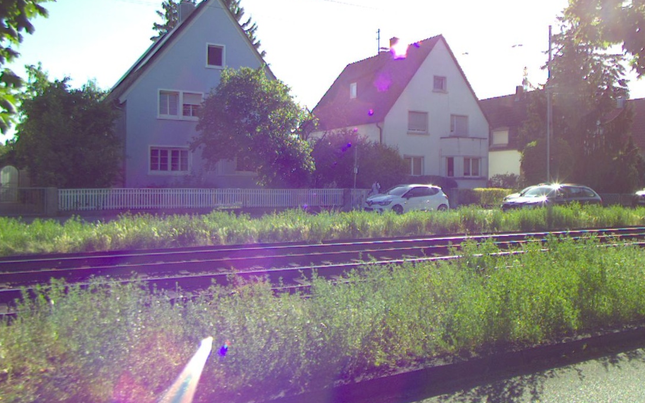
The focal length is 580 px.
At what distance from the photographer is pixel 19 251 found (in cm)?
1091

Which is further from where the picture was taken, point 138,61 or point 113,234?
point 138,61

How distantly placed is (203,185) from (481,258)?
23234 millimetres

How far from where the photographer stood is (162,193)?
78.3 feet

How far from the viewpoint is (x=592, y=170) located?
3775cm

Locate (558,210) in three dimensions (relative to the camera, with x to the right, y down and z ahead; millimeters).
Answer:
(7942, 294, 19454)

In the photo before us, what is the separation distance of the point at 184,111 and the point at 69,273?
25.2m

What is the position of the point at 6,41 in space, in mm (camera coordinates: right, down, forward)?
(-2349, -1142, 4249)

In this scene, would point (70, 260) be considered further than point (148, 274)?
Yes

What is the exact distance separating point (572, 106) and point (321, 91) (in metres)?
19.2

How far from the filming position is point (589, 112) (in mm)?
38723

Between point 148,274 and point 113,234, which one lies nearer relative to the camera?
point 148,274

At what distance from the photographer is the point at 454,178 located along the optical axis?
38108 mm

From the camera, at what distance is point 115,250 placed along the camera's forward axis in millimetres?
11718

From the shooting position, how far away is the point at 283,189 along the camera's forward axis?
2664cm

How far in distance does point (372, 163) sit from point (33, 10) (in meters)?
25.7

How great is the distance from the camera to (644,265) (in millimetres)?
7605

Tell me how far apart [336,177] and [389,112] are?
5870 millimetres

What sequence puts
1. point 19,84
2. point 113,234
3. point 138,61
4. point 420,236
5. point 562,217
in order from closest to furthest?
point 19,84 < point 113,234 < point 420,236 < point 562,217 < point 138,61

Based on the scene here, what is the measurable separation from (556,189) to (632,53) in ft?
51.0

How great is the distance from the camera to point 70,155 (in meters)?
23.9

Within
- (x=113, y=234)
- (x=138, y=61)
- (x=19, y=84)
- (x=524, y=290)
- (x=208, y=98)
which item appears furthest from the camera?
(x=138, y=61)

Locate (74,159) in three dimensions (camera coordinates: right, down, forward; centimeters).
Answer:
(-1009, -166, 2352)
